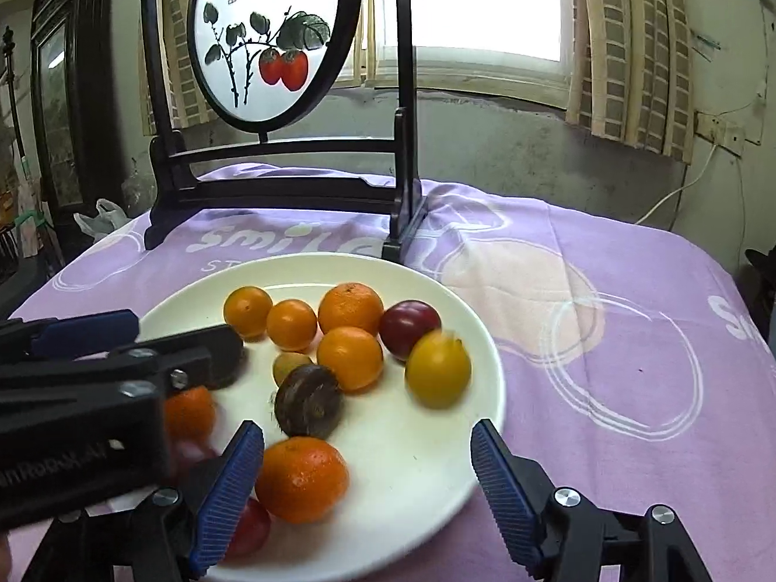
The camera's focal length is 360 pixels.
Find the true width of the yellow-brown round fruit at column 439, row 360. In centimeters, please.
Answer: Roughly 3.5 cm
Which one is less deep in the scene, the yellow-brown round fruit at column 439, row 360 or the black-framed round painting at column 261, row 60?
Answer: The yellow-brown round fruit
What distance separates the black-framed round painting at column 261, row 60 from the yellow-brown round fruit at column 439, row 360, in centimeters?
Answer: Roughly 35.6 cm
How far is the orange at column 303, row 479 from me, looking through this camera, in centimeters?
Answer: Roughly 13.7 cm
